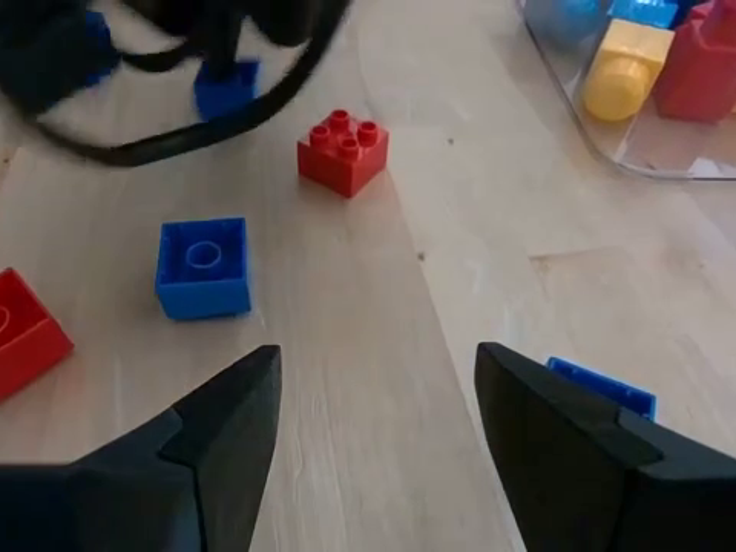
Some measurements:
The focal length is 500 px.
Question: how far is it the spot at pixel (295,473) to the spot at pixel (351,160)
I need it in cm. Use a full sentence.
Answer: The distance separating the spot at pixel (295,473) and the spot at pixel (351,160) is roughly 13.4cm.

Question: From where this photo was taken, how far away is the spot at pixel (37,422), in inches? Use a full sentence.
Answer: The distance between the lens and the spot at pixel (37,422) is 6.2in.

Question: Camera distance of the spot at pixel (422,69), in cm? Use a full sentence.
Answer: The range from the camera to the spot at pixel (422,69) is 31.4cm.

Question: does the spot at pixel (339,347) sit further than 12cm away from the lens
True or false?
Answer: true

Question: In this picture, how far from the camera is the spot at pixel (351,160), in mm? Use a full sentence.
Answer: The distance between the lens and the spot at pixel (351,160) is 223mm.

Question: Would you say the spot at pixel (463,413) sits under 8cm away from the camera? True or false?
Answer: false

